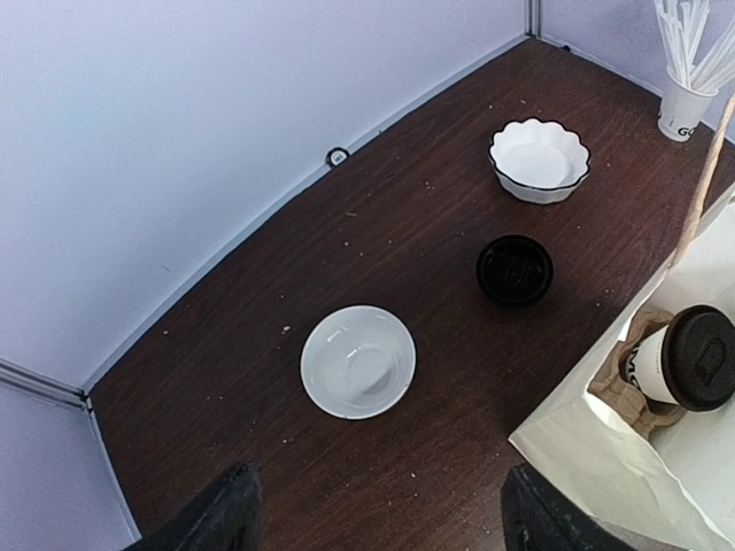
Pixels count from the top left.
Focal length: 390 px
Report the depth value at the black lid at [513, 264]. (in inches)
17.2 in
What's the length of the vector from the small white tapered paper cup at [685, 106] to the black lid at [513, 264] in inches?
15.2 in
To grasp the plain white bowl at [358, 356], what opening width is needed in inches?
4.6 in
